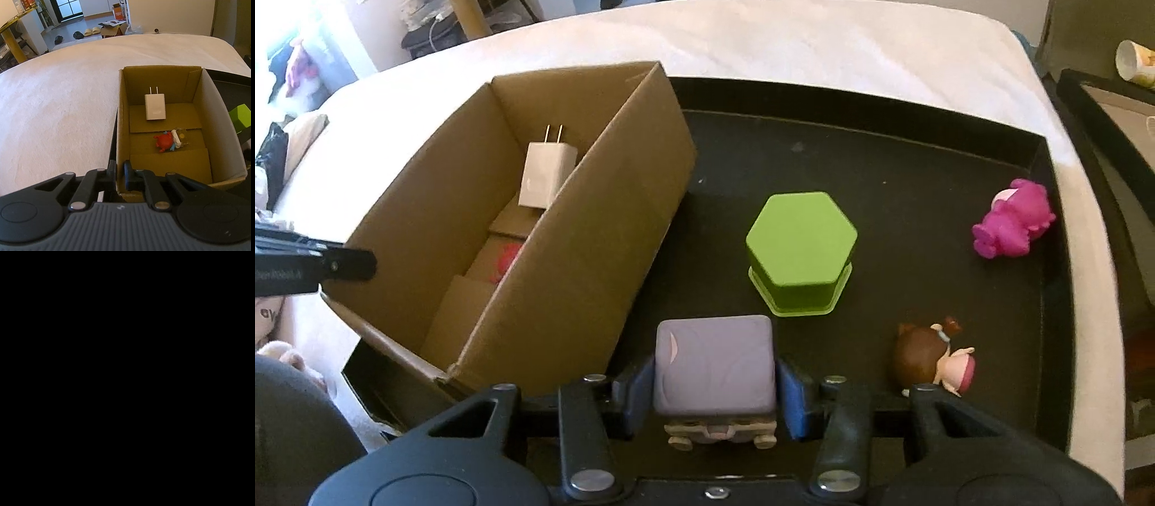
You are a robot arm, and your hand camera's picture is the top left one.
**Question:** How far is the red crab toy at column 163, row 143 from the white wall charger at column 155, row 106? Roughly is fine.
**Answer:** 0.07 meters.

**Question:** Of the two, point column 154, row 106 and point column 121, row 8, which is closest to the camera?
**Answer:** Point column 154, row 106.

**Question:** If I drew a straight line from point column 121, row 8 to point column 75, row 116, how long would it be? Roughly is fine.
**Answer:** 2.01 meters.

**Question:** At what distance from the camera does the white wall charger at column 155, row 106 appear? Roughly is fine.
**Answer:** 0.25 meters.

